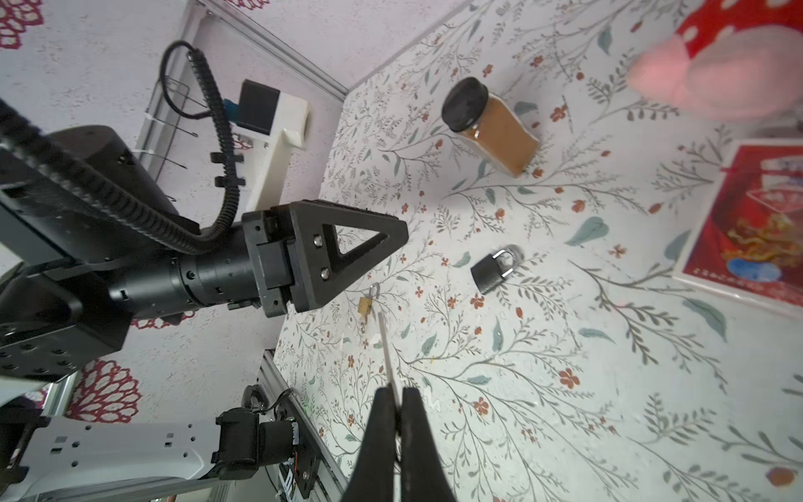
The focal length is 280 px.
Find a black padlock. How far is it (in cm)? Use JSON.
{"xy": [489, 276], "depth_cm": 29.0}
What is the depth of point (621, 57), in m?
0.256
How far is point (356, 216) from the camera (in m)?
0.188
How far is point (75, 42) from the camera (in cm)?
53.5
